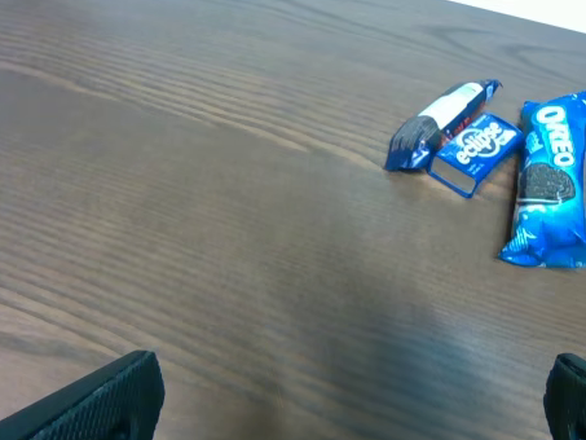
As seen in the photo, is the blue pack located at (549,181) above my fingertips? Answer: yes
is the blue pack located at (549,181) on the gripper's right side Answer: yes
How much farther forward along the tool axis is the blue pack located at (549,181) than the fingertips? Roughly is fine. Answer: 18 cm
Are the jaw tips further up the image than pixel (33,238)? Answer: no
